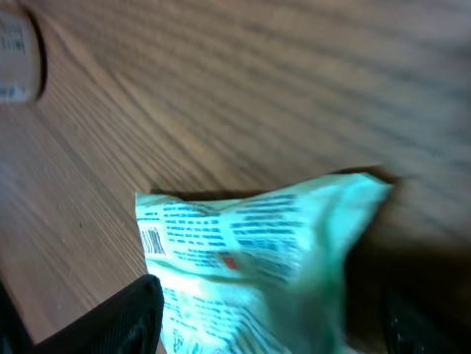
Suppose I flip the picture like a mirror. Where does the teal packet at (x=247, y=255) land relative to the small jar at (x=3, y=64): right or left?
Answer: left
If the robot pushed the small jar at (x=3, y=64) sideways toward the teal packet at (x=247, y=255), would it push to the right or left, as seen by the camera?
Answer: right
Sweeping your gaze up the frame from its lower edge, which would you notice first, the small jar at (x=3, y=64) or the teal packet at (x=247, y=255)?
Answer: the teal packet
Switching sharp focus from the teal packet at (x=247, y=255) to the small jar at (x=3, y=64), should the focus distance move farther or nearer?
Answer: farther
